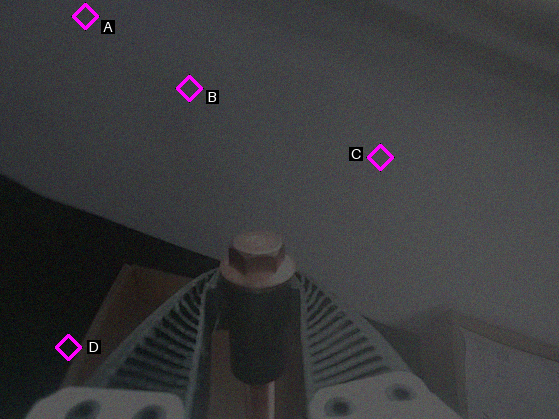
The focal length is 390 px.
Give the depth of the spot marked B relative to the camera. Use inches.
~10.2 in
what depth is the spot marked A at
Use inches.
~9.6 in
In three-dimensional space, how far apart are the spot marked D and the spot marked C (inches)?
~9.6 in
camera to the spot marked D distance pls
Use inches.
~10.4 in
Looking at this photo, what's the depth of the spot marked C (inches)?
~10.3 in
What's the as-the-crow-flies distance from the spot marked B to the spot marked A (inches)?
~2.9 in
